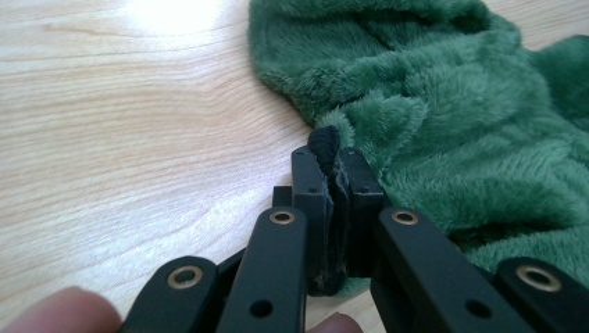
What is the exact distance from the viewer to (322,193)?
78 millimetres

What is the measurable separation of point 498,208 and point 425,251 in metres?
0.06

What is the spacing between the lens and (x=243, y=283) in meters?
0.05

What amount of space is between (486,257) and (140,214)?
11.1 cm

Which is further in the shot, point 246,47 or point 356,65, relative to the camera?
point 246,47

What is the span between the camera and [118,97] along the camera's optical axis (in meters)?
0.12

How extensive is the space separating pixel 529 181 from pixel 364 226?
2.99 inches

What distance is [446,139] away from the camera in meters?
0.12

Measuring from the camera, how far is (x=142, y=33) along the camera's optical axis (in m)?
0.13

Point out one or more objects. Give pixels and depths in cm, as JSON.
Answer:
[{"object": "black sleeve cuff", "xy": [324, 142], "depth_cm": 9.6}]

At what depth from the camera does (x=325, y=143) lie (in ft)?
0.31

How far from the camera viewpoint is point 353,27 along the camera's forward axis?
145 mm

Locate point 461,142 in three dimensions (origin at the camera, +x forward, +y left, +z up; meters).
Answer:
(0.120, -0.068, 0.010)

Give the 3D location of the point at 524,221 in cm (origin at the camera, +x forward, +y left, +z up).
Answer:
(10.0, -7.8, -1.9)

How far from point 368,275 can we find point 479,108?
0.09m

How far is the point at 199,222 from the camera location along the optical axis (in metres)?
0.10

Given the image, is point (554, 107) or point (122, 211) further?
point (554, 107)
